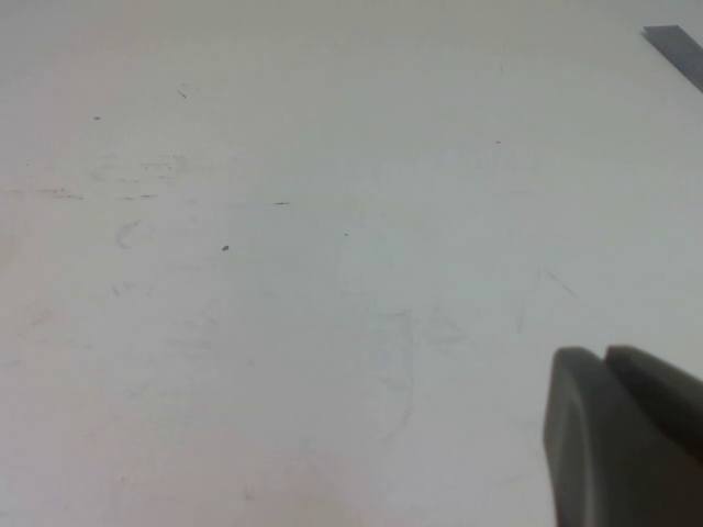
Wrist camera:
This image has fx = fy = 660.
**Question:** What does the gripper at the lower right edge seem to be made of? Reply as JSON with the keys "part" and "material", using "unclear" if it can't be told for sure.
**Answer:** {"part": "gripper", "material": "unclear"}

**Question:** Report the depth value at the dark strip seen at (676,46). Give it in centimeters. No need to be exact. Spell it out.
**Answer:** fifty-seven centimetres

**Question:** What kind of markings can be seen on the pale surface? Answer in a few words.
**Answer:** Scuffs, scratches and small dark specks

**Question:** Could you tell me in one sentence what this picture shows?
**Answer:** A mostly bare, pale, worn surface is seen from a gripper-mounted camera, with the dark gripper at the lower right and a grey strip poking in at the top right corner.

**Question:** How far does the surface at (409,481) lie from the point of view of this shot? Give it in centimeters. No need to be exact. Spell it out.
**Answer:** twenty-six centimetres

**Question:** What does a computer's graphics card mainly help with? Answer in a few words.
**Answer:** Rendering images and video

